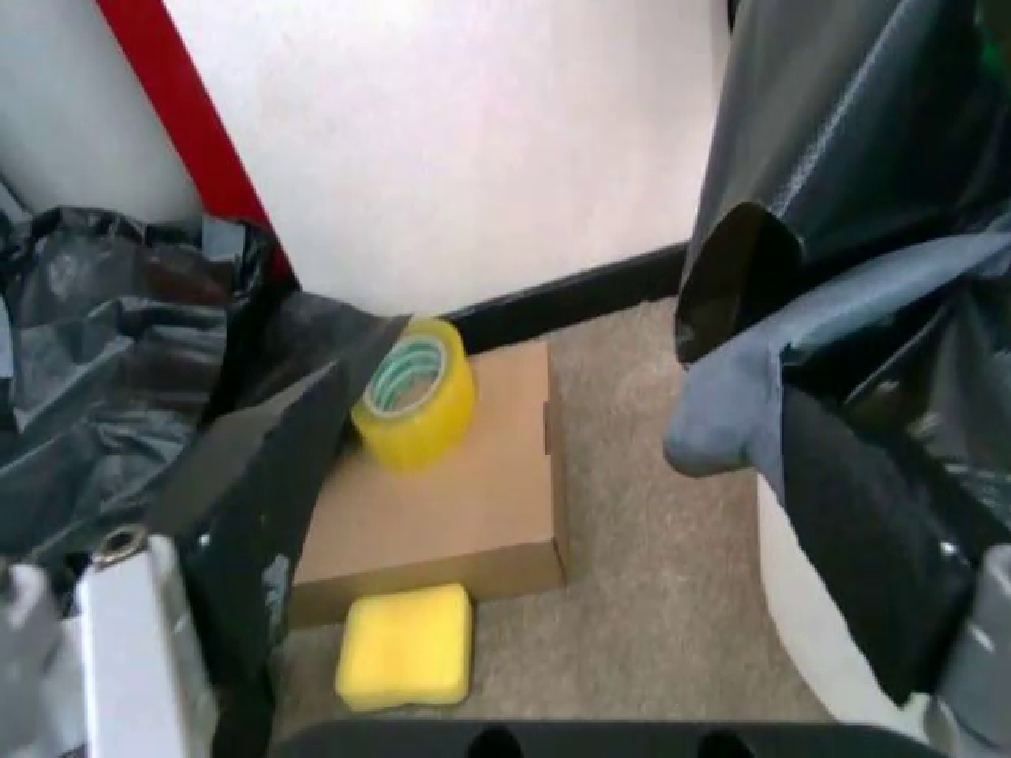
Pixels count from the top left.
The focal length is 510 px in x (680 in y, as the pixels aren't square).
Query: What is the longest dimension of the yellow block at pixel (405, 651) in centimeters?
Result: about 10.9 centimetres
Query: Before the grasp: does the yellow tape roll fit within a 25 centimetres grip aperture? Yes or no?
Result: yes
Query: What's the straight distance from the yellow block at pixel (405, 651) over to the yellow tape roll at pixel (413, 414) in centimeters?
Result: about 15.0 centimetres
